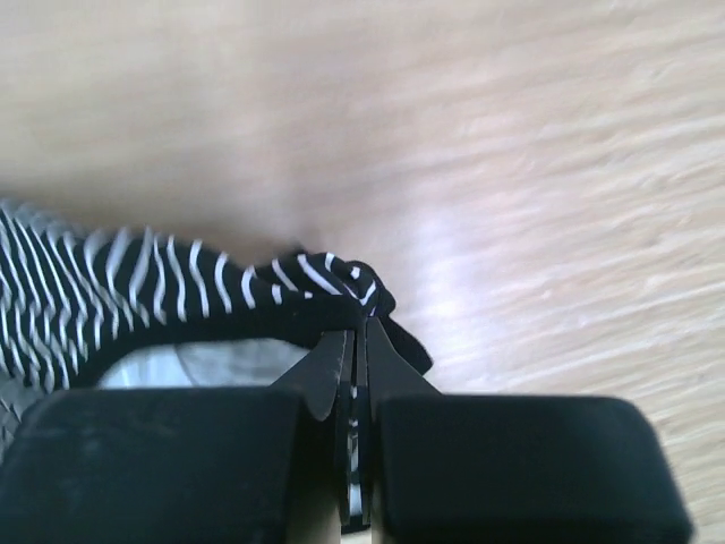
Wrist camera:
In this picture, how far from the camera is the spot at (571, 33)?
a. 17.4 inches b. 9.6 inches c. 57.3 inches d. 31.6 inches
b
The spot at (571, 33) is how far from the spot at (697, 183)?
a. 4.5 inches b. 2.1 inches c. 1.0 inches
a
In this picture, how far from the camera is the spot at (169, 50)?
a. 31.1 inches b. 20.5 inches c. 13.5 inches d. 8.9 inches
d
